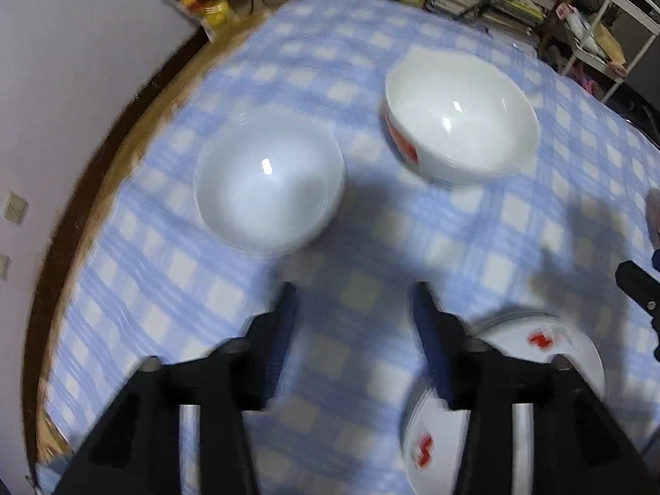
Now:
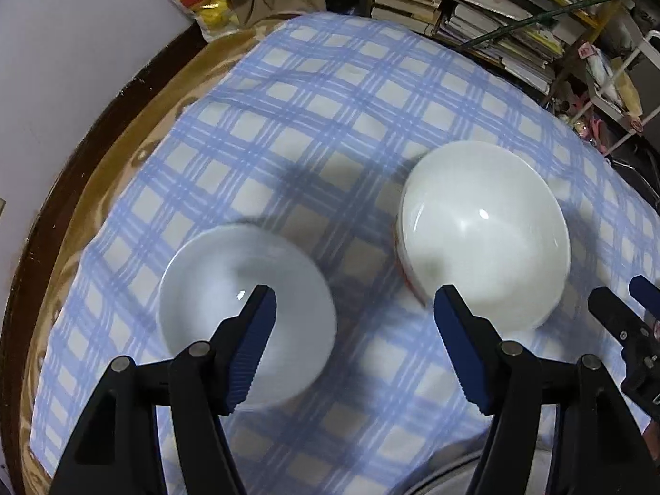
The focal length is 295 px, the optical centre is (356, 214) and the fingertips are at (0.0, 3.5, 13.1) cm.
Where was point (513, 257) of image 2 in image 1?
[495, 145]
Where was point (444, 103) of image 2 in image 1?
[423, 44]
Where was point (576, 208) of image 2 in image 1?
[552, 114]
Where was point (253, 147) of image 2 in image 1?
[269, 87]
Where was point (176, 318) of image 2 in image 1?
[212, 204]
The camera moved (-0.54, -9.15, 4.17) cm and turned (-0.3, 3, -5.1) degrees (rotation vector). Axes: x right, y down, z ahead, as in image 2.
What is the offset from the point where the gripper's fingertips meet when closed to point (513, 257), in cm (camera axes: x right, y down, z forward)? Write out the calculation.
In image 1: (495, 145)
Lens distortion: too large to triangulate
Estimated depth ≈ 20.9 cm
Right of the camera ≈ 12.6 cm
Down from the camera ≈ 3.5 cm
From the fingertips = (right, down, depth) - fingertips = (12.6, 3.5, 20.9) - (0.0, 3.5, 13.1) = (12.6, 0.0, 7.8) cm
Is that point where the fingertips would close? no
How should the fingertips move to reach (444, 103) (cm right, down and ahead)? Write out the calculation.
In image 1: (423, 44)
Lens distortion: too large to triangulate
Estimated depth ≈ 27.5 cm
Right of the camera ≈ 8.9 cm
Down from the camera ≈ -11.3 cm
From the fingertips = (right, down, depth) - fingertips = (8.9, -11.3, 27.5) - (0.0, 3.5, 13.1) = (8.9, -14.8, 14.4) cm
Is that point where the fingertips would close? no
